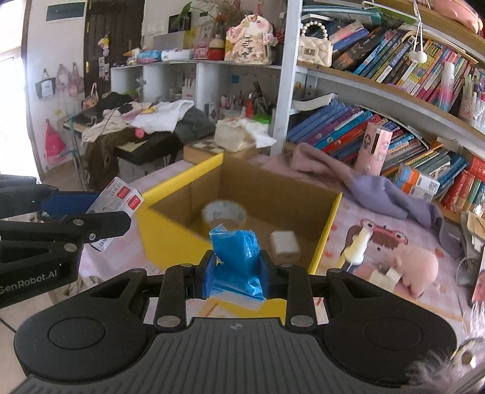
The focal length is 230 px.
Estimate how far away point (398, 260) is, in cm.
32.1
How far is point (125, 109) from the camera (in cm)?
84.2
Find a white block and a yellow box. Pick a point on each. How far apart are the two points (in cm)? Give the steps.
White block: pixel (284, 244), depth ≈ 36.3 cm
Yellow box: pixel (170, 239), depth ≈ 26.7 cm
Difference in the image plane ≈ 16.3 cm
Depth difference = 36.3 - 26.7 = 9.6 cm
Straight-line distance = √(difference in the image plane² + depth difference²) = √(16.3² + 9.6²) = 18.9 cm
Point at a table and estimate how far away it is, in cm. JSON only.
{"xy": [339, 230], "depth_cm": 44.9}
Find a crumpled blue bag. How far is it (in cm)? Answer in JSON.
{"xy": [236, 261], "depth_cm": 13.0}
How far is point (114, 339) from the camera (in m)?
0.044
